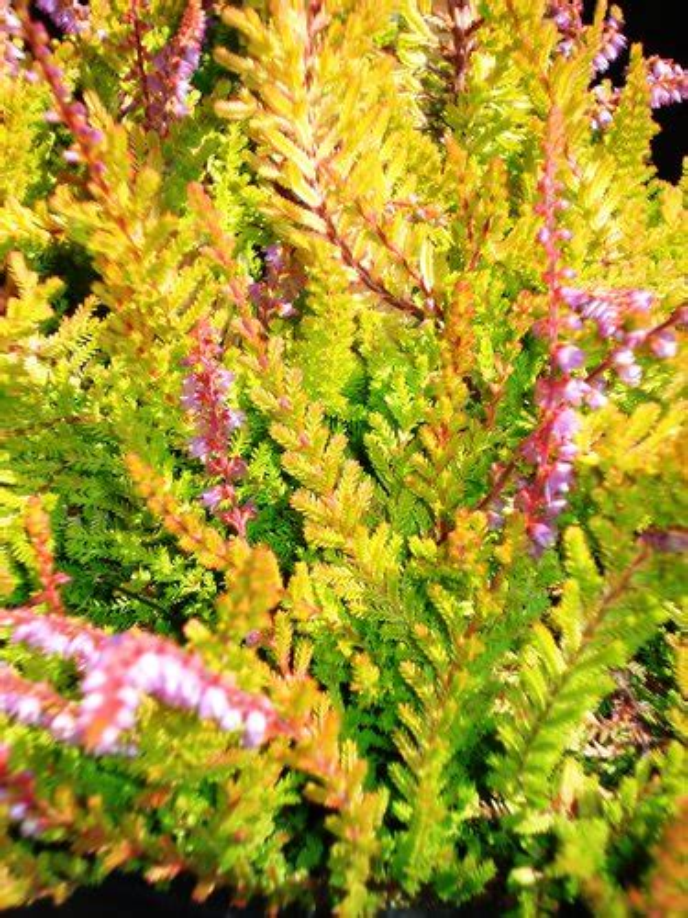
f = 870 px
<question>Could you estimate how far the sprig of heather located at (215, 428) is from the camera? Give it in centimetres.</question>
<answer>16.8 cm.</answer>
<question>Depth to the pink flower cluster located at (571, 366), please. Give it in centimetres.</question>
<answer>Roughly 14.8 cm from the viewpoint.</answer>
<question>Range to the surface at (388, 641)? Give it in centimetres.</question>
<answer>17.7 cm or so.</answer>
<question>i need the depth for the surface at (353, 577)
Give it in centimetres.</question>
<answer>The surface at (353, 577) sits about 16.8 cm away.</answer>
